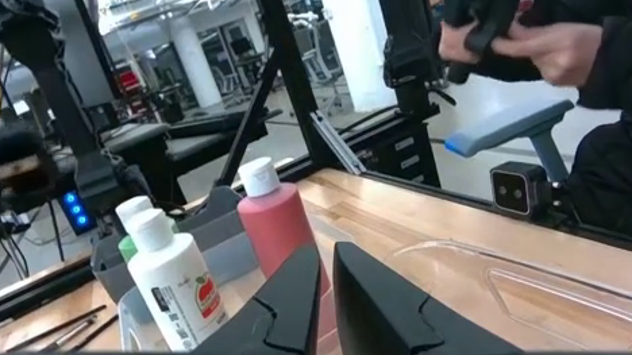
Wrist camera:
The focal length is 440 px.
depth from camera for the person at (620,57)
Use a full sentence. Judging by eye, the person at (620,57) is 45 cm from the camera.
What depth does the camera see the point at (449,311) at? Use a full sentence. From the lens, the point at (449,311) is about 7 cm away.
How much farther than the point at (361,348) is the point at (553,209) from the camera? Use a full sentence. Relative to the point at (361,348), the point at (553,209) is further back by 38 cm.
